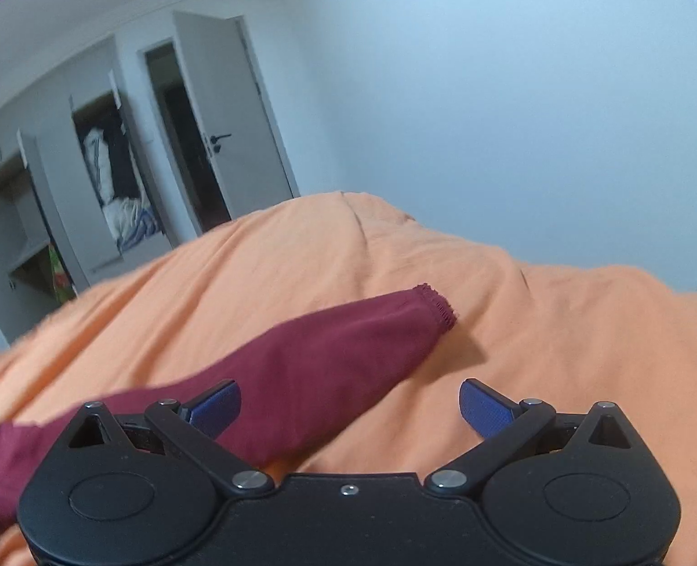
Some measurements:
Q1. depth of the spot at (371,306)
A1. 237 mm

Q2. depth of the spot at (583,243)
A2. 1035 mm

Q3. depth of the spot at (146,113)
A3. 2045 mm

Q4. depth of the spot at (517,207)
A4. 1272 mm

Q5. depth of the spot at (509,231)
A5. 1383 mm

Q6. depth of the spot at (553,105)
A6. 858 mm

